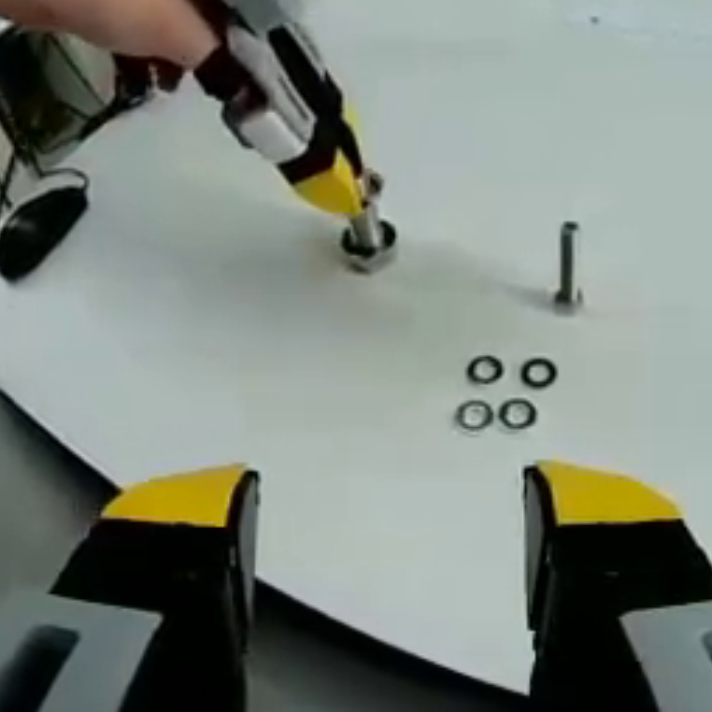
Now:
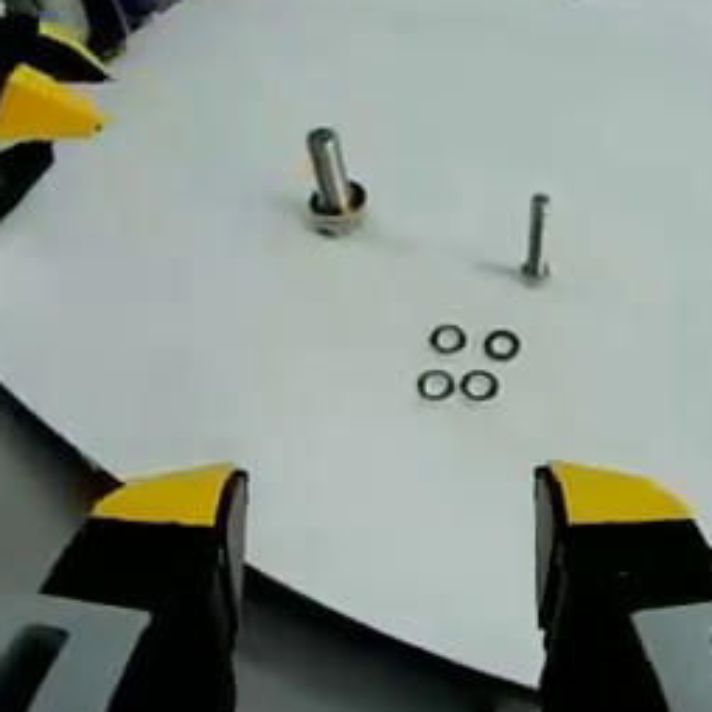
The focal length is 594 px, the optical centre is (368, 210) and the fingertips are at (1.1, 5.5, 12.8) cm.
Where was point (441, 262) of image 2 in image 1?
[475, 294]
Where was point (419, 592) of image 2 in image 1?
[455, 618]
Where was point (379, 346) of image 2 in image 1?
[415, 379]
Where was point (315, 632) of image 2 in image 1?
[354, 659]
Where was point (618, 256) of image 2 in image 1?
[650, 278]
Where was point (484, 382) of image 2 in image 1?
[522, 410]
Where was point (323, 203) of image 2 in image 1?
[355, 241]
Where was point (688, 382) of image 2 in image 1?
out of view
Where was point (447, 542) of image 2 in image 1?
[484, 569]
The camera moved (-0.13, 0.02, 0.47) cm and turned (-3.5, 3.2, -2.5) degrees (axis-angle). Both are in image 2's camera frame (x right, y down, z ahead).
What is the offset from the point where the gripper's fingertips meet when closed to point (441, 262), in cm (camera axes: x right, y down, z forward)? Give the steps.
Same point in image 1: (475, 294)
Lens distortion: small
With the camera's turn undone = (475, 294) rotated by (3.5, -3.2, 2.5) degrees = (438, 261)
Parallax in x = 438 - 441 = -3 px, too small to triangulate
Estimated depth ≈ 34.4 cm
Right of the camera = (x - centre x) × depth / focal length = (441 - 368) × 34.4 / 594 = 4.2 cm
Down from the camera = (y - centre y) × depth / focal length = (262 - 210) × 34.4 / 594 = 3.0 cm
Offset = (right, down, depth) - fingertips = (4.2, 3.0, 34.4) - (1.1, 5.5, 12.8) = (3.1, -2.5, 21.6) cm
Between the fingers? no
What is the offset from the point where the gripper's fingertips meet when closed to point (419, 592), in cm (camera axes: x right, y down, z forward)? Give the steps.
Same point in image 1: (455, 618)
Lens distortion: too large to triangulate
Estimated depth ≈ 21.1 cm
Right of the camera ≈ 2.1 cm
Down from the camera ≈ 16.1 cm
Offset = (right, down, depth) - fingertips = (2.1, 16.1, 21.1) - (1.1, 5.5, 12.8) = (1.0, 10.6, 8.3) cm
Between the fingers? no
